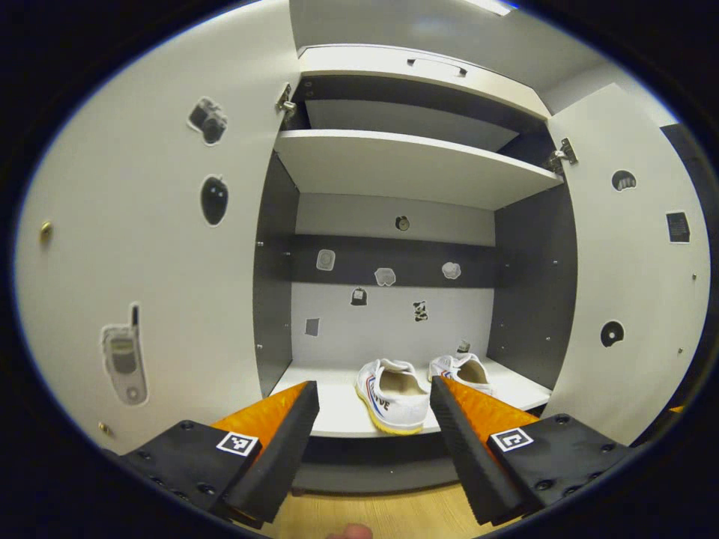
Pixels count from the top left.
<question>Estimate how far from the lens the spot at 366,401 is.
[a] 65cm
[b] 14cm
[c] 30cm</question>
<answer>c</answer>
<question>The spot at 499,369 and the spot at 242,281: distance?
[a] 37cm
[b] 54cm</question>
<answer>b</answer>
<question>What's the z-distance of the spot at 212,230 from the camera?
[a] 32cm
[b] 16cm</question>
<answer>b</answer>
